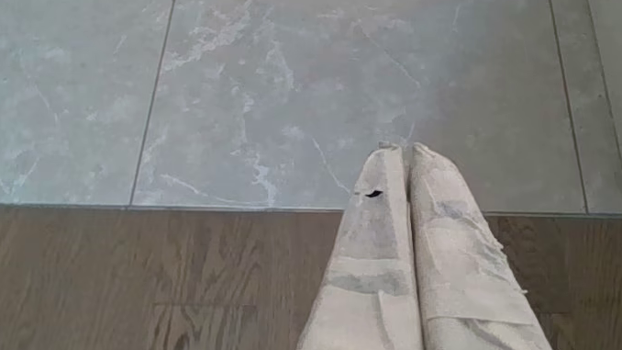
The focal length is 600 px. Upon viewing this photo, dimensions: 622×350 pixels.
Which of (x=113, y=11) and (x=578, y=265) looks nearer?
(x=578, y=265)

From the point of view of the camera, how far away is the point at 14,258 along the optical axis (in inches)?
30.87

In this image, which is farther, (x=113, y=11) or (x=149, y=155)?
(x=113, y=11)

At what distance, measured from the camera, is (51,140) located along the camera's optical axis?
87.0 centimetres

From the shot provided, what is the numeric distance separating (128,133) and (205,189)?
0.150 metres

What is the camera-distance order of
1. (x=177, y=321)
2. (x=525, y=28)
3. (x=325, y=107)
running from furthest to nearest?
(x=525, y=28) → (x=325, y=107) → (x=177, y=321)

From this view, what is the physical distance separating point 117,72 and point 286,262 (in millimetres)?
407

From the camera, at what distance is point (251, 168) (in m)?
0.833

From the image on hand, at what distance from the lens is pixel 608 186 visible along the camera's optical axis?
2.604 feet

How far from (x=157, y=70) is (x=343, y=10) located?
0.307m

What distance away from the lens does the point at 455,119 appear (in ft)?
2.813

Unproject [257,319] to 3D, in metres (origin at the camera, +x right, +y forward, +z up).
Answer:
(-0.066, 0.729, -0.177)

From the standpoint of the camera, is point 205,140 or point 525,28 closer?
point 205,140

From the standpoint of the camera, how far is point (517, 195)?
794 millimetres

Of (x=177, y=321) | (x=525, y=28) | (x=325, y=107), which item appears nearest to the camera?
(x=177, y=321)

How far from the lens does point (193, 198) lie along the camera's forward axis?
81.4cm

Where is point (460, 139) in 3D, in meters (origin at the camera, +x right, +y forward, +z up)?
(0.213, 0.841, 0.050)

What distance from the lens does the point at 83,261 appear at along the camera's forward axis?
2.547ft

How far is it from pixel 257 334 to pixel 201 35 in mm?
486

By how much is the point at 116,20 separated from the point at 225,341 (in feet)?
1.821

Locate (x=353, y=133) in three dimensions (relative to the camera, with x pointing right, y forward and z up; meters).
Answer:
(0.060, 0.853, 0.058)

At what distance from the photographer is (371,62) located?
915mm

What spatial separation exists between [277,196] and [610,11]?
56.4 centimetres
